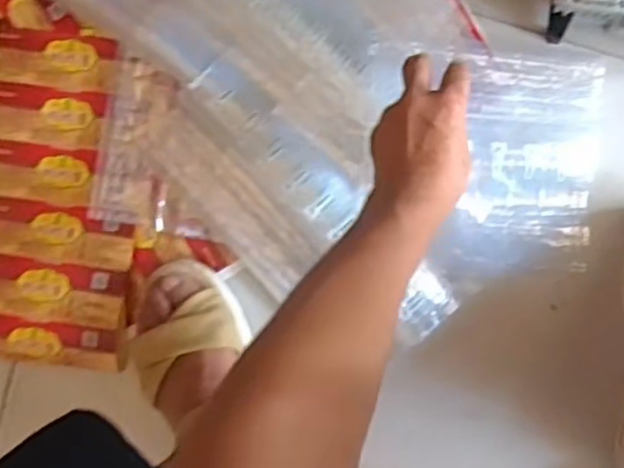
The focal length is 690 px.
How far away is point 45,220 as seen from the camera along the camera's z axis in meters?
0.718

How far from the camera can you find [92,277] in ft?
2.308

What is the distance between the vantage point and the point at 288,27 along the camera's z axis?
0.615 meters

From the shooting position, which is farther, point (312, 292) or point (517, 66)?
point (517, 66)

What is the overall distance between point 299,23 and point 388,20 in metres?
0.079

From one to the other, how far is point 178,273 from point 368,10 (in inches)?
11.71

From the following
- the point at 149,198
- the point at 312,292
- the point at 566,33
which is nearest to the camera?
the point at 312,292

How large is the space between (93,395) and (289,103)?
428 mm

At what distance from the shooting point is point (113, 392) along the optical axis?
0.845 metres

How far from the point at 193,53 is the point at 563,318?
1.371ft

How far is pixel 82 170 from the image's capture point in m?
0.706

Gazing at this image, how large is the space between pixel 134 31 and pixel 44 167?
164mm

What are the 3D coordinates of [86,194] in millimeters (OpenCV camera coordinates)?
(-216, -40, 707)

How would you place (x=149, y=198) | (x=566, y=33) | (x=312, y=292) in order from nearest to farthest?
(x=312, y=292)
(x=566, y=33)
(x=149, y=198)

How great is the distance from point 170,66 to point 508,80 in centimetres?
31.2

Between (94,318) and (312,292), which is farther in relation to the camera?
(94,318)

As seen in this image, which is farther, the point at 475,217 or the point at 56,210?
the point at 56,210

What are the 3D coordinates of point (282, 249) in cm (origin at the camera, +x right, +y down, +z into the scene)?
(-2.5, 1.4, 65.8)

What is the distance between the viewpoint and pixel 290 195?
0.625m

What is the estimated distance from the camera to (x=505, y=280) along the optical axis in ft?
2.033

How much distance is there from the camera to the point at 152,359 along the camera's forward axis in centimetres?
63.9

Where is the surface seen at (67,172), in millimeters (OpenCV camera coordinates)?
(-234, -61, 708)

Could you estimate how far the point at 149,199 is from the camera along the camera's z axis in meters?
0.689
